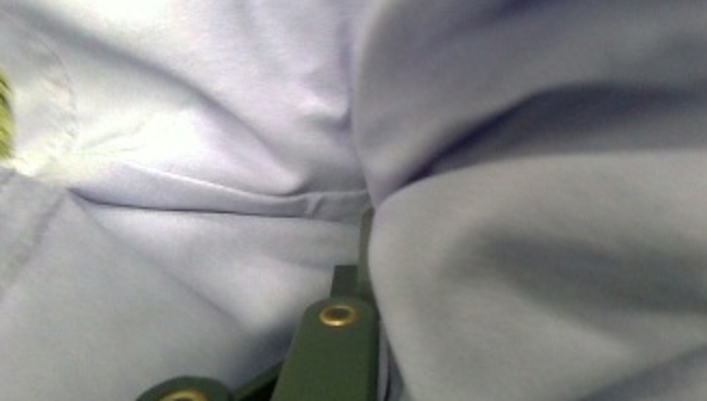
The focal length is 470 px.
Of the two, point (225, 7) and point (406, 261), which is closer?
point (406, 261)

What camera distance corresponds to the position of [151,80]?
0.458 feet

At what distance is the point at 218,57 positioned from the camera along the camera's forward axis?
0.412 ft

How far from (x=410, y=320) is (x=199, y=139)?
0.091m

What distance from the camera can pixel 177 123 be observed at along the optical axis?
5.58 inches

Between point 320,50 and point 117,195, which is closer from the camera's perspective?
point 320,50

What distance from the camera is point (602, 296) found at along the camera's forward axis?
66 millimetres

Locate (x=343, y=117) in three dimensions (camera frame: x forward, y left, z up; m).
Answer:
(0.121, 0.002, 0.021)

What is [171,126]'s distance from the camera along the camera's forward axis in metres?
0.142

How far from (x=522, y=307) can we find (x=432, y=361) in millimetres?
16

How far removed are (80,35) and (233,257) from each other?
7.5 centimetres

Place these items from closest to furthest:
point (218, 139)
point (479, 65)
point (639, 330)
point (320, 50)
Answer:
point (639, 330) < point (479, 65) < point (320, 50) < point (218, 139)

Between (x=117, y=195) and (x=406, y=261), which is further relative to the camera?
(x=117, y=195)

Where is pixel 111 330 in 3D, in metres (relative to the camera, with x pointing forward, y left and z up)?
(0.123, 0.062, -0.034)

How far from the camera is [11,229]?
14.0 centimetres

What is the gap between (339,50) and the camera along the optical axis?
0.113 metres

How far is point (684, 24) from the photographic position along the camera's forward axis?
0.069 meters

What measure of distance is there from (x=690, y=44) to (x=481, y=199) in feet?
0.131

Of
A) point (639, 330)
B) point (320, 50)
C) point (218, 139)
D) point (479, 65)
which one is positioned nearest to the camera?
point (639, 330)

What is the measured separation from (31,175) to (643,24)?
6.58 inches

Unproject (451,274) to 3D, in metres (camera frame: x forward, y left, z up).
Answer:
(0.073, -0.016, -0.012)

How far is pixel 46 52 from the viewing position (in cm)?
14.5

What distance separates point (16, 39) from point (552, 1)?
0.150 m
